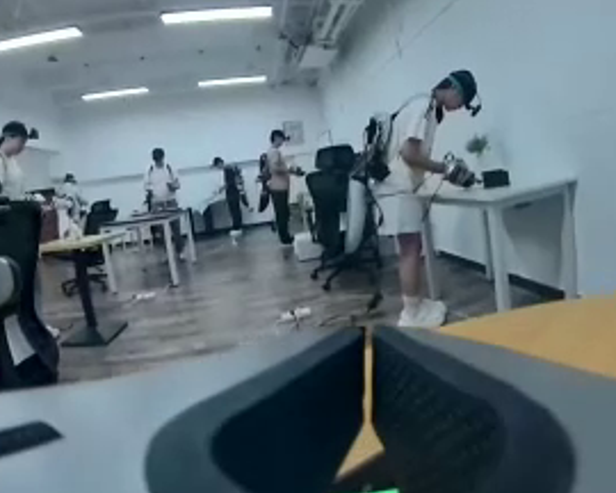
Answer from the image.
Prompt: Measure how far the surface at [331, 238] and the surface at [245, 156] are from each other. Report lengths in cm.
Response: 346.4 centimeters

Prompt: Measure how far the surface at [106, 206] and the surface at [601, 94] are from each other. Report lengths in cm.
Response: 508.3 centimeters

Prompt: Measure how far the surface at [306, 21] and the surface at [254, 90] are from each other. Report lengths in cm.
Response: 152.0 centimeters

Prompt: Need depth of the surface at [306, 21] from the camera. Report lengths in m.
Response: 4.657 meters

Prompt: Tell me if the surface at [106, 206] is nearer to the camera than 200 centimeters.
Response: no

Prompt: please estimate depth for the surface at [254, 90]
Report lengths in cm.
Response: 558.2 centimeters

